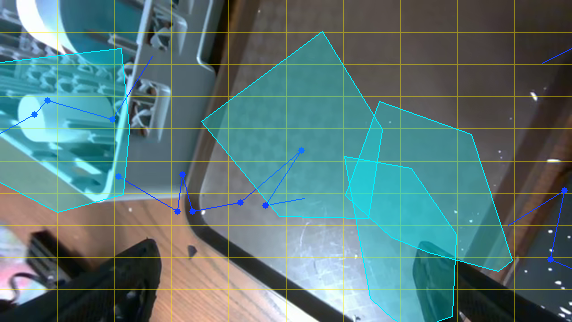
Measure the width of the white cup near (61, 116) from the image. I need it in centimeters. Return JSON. {"value_cm": 6}
